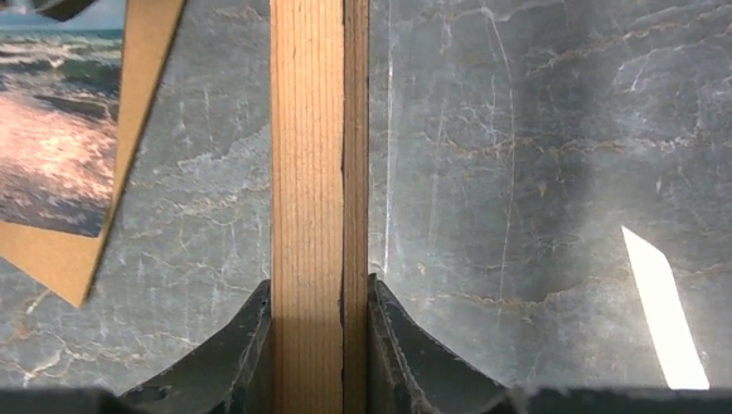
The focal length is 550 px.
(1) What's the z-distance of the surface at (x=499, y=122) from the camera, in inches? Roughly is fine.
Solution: 9 in
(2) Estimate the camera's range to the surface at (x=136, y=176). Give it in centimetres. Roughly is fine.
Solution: 28 cm
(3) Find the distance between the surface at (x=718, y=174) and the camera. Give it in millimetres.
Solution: 198 mm
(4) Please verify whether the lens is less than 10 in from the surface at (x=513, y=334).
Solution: yes
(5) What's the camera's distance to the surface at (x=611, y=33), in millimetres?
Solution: 208 mm
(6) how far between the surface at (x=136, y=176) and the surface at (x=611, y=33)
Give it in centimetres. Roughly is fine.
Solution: 22 cm
